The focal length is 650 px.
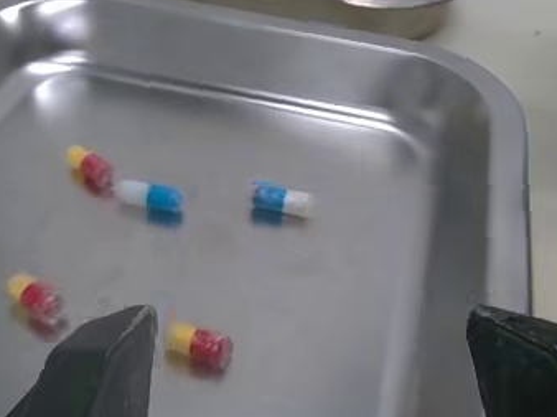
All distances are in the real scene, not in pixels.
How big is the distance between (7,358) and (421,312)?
0.365 ft

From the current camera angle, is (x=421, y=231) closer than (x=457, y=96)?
Yes

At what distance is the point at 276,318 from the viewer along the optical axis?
0.18m

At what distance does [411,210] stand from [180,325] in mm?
91

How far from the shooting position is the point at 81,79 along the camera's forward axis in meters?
0.27

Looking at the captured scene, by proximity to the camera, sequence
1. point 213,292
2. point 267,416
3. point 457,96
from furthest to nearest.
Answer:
1. point 457,96
2. point 213,292
3. point 267,416

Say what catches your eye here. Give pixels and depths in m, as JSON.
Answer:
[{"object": "red-yellow capsule", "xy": [196, 346], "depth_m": 0.164}]

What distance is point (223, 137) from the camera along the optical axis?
24.4 cm

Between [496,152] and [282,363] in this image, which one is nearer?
[282,363]

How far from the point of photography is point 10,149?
23.0 centimetres

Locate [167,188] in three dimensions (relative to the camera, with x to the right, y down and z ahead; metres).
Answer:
(-0.036, -0.006, 0.210)

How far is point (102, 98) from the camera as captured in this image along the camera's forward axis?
25.8 cm

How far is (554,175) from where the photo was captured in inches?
9.45

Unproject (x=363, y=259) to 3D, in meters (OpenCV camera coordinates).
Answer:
(0.026, 0.016, 0.200)

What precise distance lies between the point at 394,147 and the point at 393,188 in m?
0.03

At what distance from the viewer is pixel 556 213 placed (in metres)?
0.22

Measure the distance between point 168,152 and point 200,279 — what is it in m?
0.06

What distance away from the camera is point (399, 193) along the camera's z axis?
0.738ft
